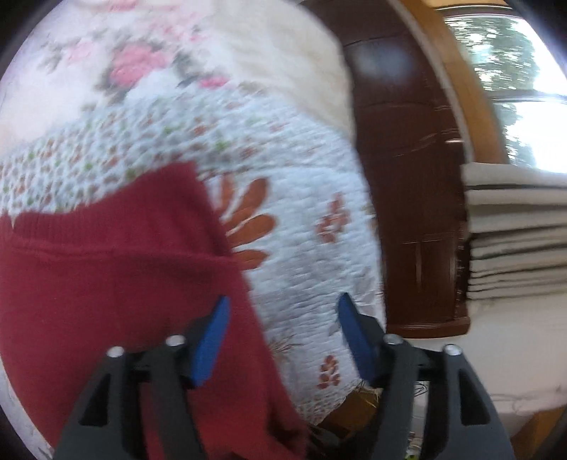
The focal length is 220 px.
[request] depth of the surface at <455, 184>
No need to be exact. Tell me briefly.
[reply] It's roughly 0.59 metres from the lens.
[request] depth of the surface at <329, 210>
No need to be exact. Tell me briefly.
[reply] It's roughly 0.33 metres from the lens.
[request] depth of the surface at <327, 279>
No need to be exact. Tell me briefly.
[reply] It's roughly 0.36 metres from the lens.
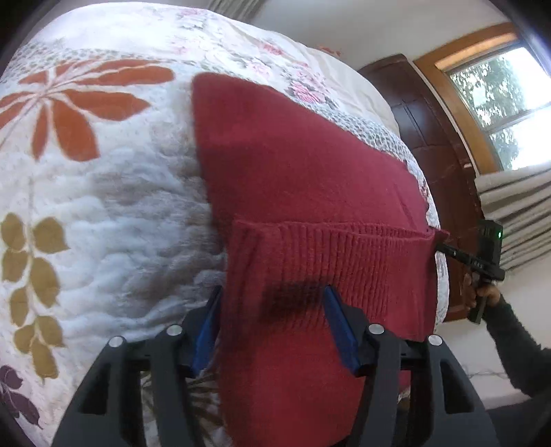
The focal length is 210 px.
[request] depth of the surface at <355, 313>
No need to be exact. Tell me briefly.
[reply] It's roughly 0.09 metres from the lens.
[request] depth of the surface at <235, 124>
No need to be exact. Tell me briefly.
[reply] It's roughly 0.14 metres from the lens.
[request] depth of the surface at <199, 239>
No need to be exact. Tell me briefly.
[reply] It's roughly 0.13 metres from the lens.
